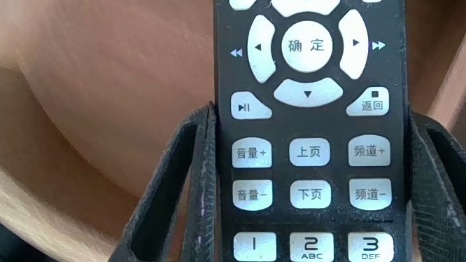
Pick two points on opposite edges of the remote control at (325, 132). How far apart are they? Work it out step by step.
Physical size ≈ 4.5 cm
Edge pixels: (218, 134), (406, 131)
Size in pixels = √((406 - 218)² + (134 - 131)²) = 188 px
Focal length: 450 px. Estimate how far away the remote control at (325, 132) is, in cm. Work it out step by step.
Distance = focal length × physical size / size in pixels = 450 × 4.5 / 188 = 10.8 cm
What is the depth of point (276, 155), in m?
0.110
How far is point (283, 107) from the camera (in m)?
0.110
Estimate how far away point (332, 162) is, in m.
0.109
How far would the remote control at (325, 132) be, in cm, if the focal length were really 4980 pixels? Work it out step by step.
Distance = focal length × physical size / size in pixels = 4980 × 4.5 / 188 = 119.2 cm
